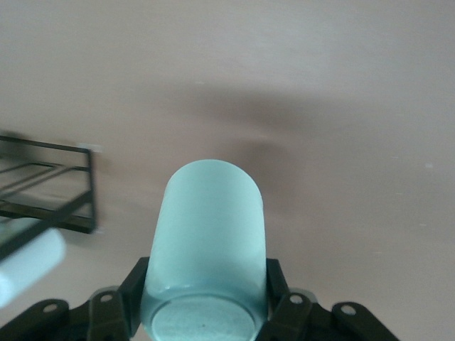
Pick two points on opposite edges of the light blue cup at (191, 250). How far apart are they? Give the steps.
Actual size ≈ 5.8 cm
Edges: (151, 250), (264, 250)
Size in pixels = 264 - 151 = 113 px
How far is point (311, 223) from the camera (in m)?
0.367
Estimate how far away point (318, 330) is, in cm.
10.2
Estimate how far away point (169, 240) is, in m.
0.136
